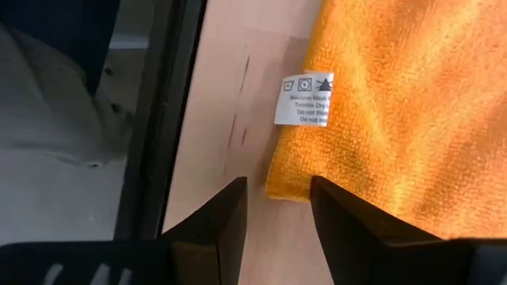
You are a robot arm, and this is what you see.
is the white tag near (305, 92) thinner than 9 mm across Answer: No
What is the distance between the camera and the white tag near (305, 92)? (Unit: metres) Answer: 0.10 m
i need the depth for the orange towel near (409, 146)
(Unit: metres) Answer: 0.10 m
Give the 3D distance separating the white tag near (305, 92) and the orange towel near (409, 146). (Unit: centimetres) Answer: 5 cm
